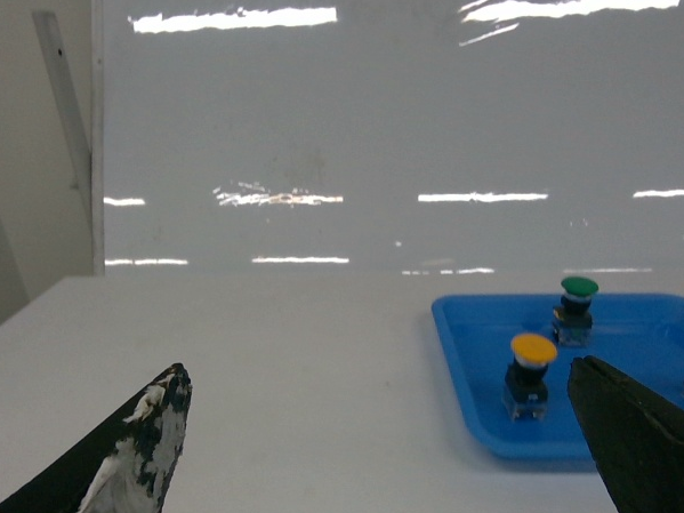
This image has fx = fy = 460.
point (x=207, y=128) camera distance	77.5 centimeters
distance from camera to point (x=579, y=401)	10.0 centimeters
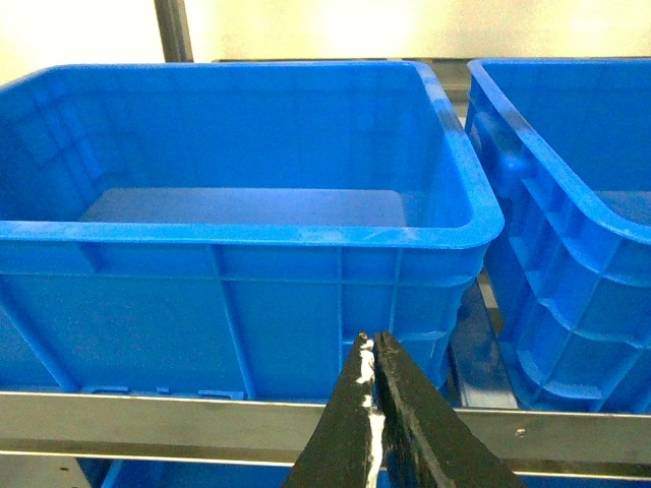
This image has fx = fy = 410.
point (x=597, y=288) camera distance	21.6 centimeters
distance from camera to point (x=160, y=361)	27.6 centimeters
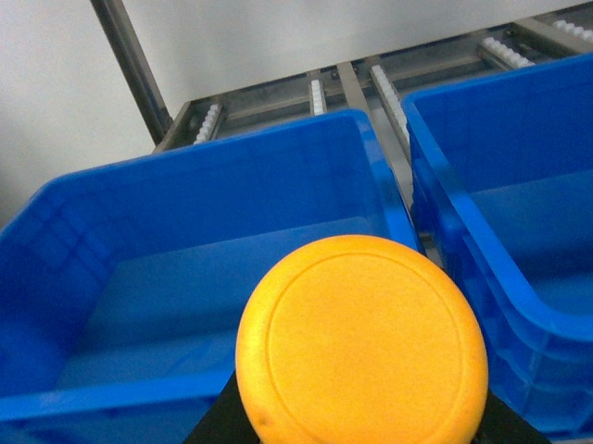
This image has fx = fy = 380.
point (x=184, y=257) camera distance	55.1 centimeters
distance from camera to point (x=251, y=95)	108.2 centimeters
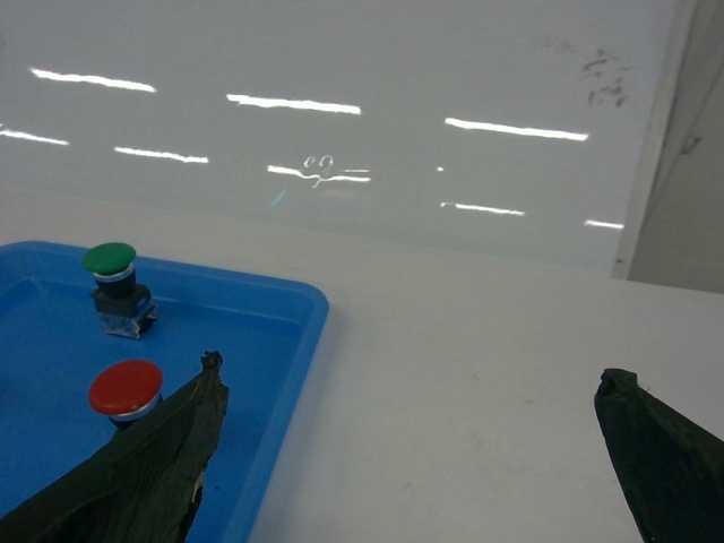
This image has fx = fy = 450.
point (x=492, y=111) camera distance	52.4 centimeters
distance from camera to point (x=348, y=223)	56.6 centimeters
